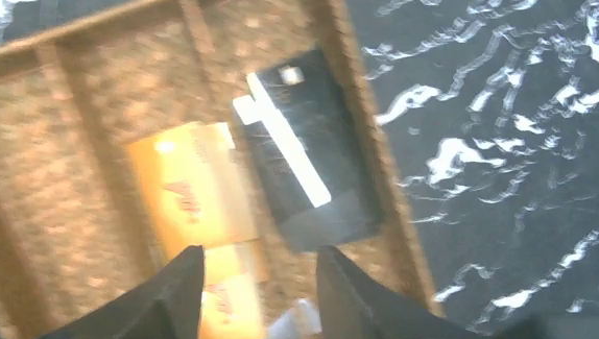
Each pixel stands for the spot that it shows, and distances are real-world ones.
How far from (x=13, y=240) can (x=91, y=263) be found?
54 mm

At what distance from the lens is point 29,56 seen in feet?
0.89

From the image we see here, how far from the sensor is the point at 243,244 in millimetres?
322

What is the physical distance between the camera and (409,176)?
0.34 meters

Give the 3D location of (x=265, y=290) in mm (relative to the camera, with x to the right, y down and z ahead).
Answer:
(-25, 89, 328)

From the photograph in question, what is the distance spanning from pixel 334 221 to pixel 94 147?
169mm

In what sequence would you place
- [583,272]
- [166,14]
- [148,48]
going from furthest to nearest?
[583,272], [148,48], [166,14]

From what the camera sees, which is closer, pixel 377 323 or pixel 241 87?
pixel 377 323

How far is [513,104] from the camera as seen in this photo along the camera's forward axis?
0.35 meters

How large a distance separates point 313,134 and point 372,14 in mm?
95

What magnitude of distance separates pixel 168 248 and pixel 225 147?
8.2 cm

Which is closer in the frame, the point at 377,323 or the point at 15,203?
the point at 377,323

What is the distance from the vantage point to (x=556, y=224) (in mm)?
364

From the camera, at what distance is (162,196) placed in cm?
31.0

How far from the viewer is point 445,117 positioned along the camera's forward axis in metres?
0.34

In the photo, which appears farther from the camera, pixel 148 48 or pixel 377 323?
pixel 148 48

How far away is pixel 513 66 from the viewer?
0.35m

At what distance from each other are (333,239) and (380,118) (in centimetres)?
9.4

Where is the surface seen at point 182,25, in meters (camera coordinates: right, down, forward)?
(-0.081, -0.098, 0.309)

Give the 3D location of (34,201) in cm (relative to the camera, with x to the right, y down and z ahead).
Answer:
(-18.5, 2.2, 30.1)

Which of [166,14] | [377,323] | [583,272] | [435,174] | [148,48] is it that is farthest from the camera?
[583,272]

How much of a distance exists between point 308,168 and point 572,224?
0.710 ft

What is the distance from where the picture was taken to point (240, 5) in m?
0.31
